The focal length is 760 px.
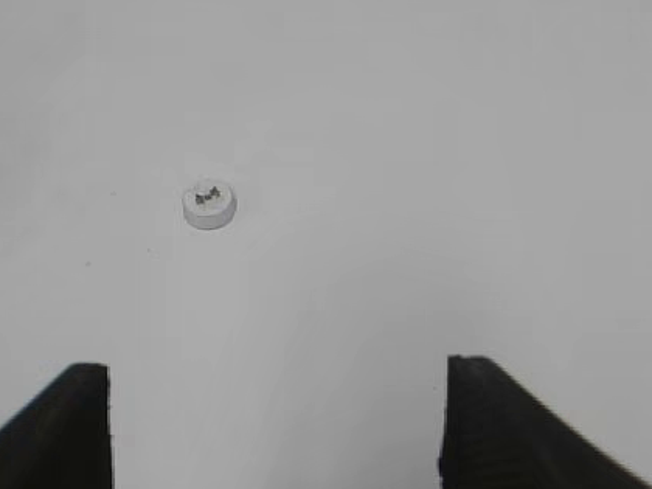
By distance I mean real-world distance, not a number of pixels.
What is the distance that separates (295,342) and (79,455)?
28.0 cm

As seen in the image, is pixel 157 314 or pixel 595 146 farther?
pixel 595 146

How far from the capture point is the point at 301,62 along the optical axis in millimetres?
494

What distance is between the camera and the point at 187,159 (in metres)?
0.447

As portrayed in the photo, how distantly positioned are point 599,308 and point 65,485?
345 millimetres

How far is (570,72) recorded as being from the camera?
1.617ft

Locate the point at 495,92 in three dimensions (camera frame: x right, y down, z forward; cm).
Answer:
(10.5, -9.4, 48.2)

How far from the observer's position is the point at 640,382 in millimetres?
372

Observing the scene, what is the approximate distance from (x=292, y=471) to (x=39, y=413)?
0.855ft

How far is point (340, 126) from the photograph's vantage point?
0.464 m

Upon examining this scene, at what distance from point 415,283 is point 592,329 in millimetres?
90

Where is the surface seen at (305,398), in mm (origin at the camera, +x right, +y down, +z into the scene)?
(-10, 74, 363)

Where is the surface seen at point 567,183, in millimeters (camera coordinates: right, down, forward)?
(136, -34, 441)

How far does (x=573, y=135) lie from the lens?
0.462 metres

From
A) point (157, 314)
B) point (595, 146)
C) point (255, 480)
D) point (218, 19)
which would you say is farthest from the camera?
point (218, 19)

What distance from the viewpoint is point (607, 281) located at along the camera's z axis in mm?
405

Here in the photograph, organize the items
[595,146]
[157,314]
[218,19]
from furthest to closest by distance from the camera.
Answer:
[218,19]
[595,146]
[157,314]

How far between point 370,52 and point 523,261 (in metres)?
0.180

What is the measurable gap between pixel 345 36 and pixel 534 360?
0.251m

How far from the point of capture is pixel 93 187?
0.433m

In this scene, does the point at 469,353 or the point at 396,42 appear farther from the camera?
the point at 396,42

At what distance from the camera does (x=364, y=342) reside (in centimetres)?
38.1
